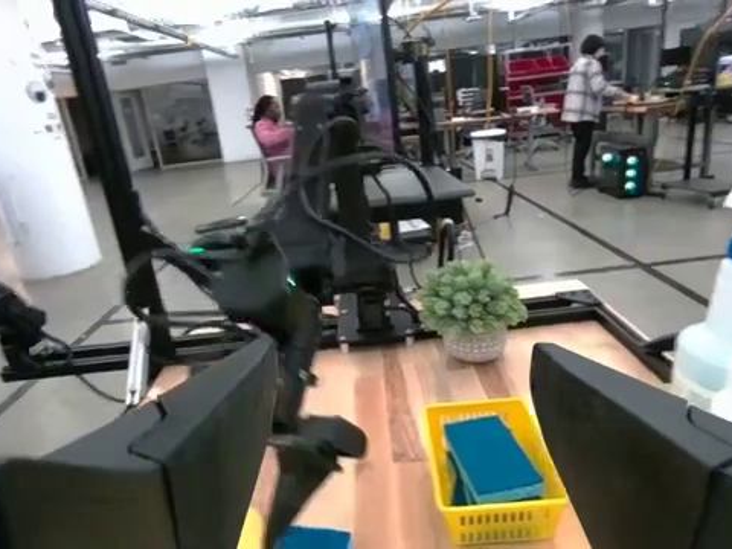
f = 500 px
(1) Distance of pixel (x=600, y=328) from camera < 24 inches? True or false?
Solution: False.
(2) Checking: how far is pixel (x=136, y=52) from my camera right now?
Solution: ~494.1 centimeters.
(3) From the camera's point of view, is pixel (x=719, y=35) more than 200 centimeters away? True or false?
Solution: True.
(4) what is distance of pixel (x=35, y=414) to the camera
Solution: ~235.1 centimeters.
